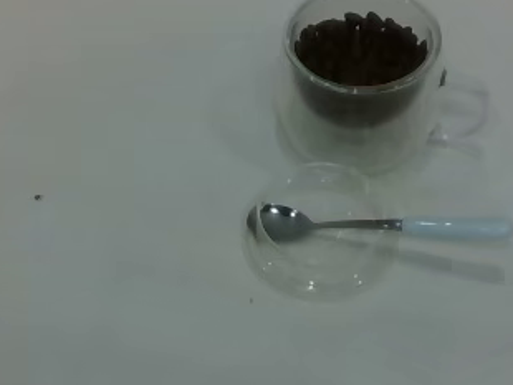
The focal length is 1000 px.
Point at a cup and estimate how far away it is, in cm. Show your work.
Position in the image: (374, 126)
Opposite edges: (279, 112), (441, 45)
Apparent size = √((441 - 279)² + (112 - 45)²) = 175 px
Actual size ≈ 10.8 cm
Depth = focal length · actual size / apparent size = 1000 · 10.8 / 175 = 61.7 cm
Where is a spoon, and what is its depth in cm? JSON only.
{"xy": [285, 225], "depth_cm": 57.1}
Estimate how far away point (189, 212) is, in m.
0.577
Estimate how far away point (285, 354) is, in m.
0.529
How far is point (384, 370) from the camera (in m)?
0.523
